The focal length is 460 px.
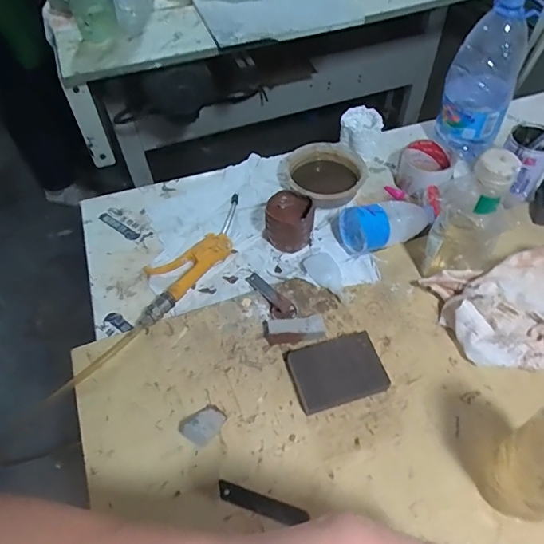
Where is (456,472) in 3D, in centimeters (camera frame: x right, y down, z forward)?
(19.2, 20.8, 47.3)

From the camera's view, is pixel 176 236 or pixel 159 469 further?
pixel 176 236

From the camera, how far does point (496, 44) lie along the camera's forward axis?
0.652 metres

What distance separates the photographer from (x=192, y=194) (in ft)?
2.420

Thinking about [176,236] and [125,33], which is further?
[125,33]

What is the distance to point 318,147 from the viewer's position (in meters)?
0.750

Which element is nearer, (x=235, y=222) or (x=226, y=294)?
(x=226, y=294)

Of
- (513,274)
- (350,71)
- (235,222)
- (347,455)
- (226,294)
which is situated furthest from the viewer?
(350,71)

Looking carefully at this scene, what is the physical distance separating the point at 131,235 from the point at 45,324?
1200mm

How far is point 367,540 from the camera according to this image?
231 millimetres

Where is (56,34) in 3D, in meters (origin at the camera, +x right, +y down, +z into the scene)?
(-0.452, -0.498, 0.955)

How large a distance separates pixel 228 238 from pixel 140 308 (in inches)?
6.14

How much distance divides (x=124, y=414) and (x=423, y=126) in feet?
2.313

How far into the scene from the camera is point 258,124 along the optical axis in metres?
1.732

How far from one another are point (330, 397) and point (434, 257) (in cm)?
22.8

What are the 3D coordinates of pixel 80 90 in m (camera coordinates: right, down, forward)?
(-0.401, -0.381, 0.956)

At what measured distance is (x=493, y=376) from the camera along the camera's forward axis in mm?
531

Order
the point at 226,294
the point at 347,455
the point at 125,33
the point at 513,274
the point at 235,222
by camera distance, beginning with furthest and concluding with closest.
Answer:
1. the point at 125,33
2. the point at 235,222
3. the point at 226,294
4. the point at 513,274
5. the point at 347,455

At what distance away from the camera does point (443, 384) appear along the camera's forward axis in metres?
0.531

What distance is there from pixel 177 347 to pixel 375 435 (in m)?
0.255

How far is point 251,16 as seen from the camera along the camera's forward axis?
1.006 metres

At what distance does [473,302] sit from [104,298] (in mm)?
474

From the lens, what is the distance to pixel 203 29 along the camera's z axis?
107.3cm
